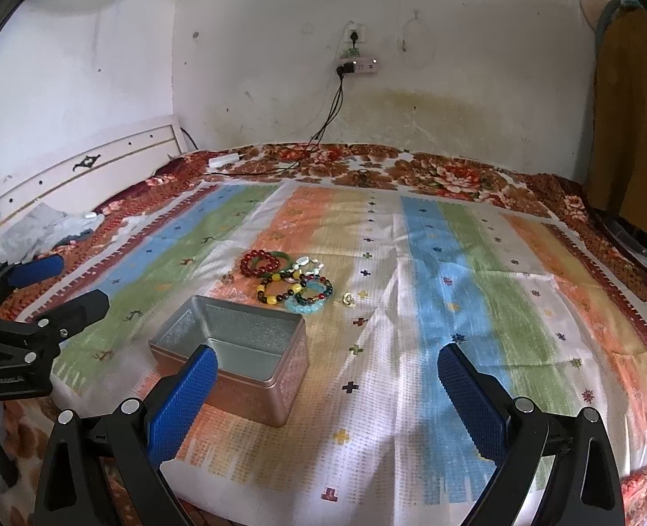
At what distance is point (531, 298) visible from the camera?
1.248 ft

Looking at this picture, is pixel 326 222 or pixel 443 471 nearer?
pixel 443 471

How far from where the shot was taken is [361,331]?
334 mm

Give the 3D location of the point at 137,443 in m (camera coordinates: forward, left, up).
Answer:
(0.046, 0.048, -0.045)

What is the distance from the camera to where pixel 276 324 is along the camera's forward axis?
27.7 centimetres

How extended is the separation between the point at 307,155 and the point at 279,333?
0.983 metres

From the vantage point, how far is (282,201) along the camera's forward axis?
745mm

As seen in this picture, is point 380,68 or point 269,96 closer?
point 380,68

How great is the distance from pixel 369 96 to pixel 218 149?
79.4 cm

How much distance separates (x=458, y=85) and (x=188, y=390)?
1.255m

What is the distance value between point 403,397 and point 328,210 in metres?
0.512

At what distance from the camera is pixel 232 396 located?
0.693 feet

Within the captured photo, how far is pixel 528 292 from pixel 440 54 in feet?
3.288

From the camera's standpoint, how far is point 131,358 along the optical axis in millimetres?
273

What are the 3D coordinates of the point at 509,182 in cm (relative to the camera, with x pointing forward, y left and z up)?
(86.4, -72.3, 32.5)

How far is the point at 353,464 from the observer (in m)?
0.182

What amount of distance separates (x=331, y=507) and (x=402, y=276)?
1.160 ft

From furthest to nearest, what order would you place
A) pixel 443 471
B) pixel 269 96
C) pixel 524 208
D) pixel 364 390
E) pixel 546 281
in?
1. pixel 269 96
2. pixel 524 208
3. pixel 546 281
4. pixel 364 390
5. pixel 443 471

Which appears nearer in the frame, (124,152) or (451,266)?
(451,266)

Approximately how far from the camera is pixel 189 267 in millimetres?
462

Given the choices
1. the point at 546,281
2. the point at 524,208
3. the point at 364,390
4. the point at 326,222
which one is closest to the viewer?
the point at 364,390

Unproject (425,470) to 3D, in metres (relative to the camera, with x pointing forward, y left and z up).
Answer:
(0.174, -0.087, -0.178)

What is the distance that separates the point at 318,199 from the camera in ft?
2.477
